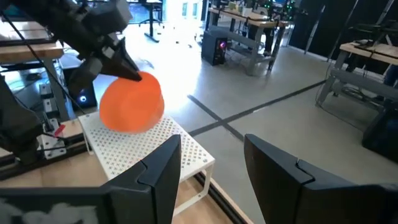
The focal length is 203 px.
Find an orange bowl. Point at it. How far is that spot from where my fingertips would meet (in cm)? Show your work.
Where the fingertips would meet: pixel (217, 145), depth ≈ 10.9 cm
Orange bowl: pixel (132, 102), depth ≈ 38.8 cm
Ahead = object depth - fingertip depth = 38.8 - 10.9 = 27.9 cm
Right of the fingertips ≈ -13.7 cm
Down from the fingertips ≈ -3.3 cm
Distance = √(ahead² + right² + down²) = √(27.9² + (-13.7)² + (-3.3)²) = 31.3 cm
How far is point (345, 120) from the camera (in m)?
2.539
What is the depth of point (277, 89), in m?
3.111
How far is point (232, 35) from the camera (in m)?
3.453
